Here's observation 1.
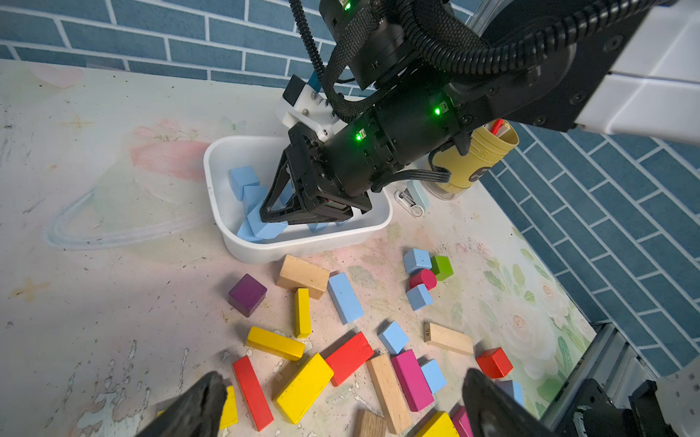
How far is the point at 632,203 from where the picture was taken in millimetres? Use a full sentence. From the lens, the point at 632,203 is about 501 mm away.
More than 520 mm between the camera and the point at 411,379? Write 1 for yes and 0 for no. 0
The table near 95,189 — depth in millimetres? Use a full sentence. The distance from the camera to the table near 95,189 comes out to 286 mm.
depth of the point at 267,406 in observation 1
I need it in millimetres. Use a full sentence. From the lens, the point at 267,406 in observation 1 is about 224 mm away.
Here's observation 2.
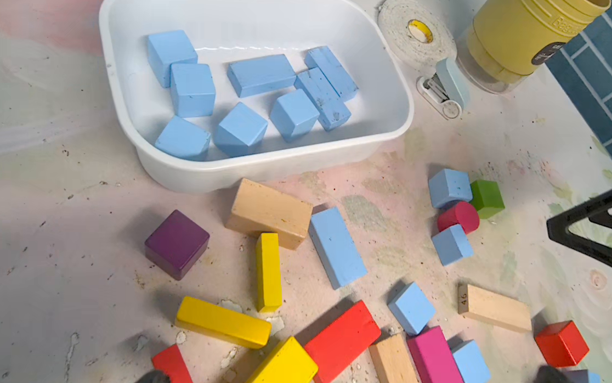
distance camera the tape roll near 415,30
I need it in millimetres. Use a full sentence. The tape roll near 415,30 lies at roughly 483 mm from the camera.
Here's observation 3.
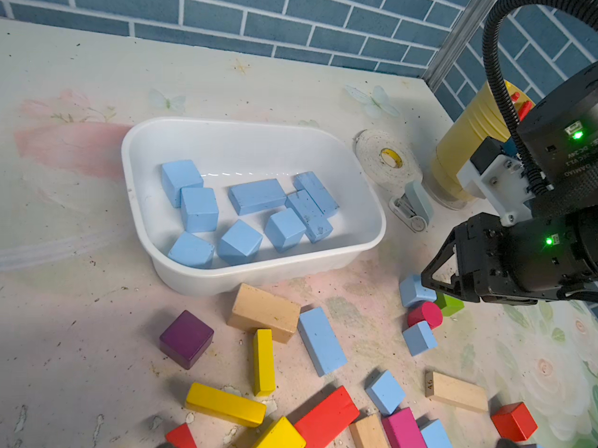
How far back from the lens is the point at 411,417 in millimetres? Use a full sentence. Seen from the camera, the point at 411,417 lies at a depth of 283 mm.
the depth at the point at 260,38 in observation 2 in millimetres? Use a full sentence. The point at 260,38 in observation 2 appears at a camera distance of 366 mm.
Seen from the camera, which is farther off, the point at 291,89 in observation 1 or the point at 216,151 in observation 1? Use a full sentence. Of the point at 291,89 in observation 1 and the point at 216,151 in observation 1, the one with the larger depth is the point at 216,151 in observation 1.
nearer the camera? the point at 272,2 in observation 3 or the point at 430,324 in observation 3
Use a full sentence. In the depth comparison of the point at 272,2 in observation 3 and the point at 430,324 in observation 3, the closer one is the point at 430,324 in observation 3.
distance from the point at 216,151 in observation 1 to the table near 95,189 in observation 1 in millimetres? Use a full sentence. The direct distance between the point at 216,151 in observation 1 and the table near 95,189 in observation 1 works out to 142 mm.
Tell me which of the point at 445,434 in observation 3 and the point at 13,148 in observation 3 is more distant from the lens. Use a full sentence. Comparing the point at 13,148 in observation 3 and the point at 445,434 in observation 3, the more distant object is the point at 13,148 in observation 3.
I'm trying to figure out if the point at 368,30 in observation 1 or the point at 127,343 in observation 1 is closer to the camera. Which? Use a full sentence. The point at 368,30 in observation 1 and the point at 127,343 in observation 1 differ in depth, and the closer of them is the point at 368,30 in observation 1.
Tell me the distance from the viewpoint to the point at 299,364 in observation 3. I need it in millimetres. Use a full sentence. Measured from the camera, the point at 299,364 in observation 3 is 295 mm away.
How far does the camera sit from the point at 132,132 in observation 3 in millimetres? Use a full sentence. The distance from the camera to the point at 132,132 in observation 3 comes out to 301 mm.
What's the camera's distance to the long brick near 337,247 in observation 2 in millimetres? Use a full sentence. The long brick near 337,247 in observation 2 appears at a camera distance of 308 mm.
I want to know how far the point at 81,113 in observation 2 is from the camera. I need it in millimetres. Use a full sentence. The range from the camera to the point at 81,113 in observation 2 is 304 mm.
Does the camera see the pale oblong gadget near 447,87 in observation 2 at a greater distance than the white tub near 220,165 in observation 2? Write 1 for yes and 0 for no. 1
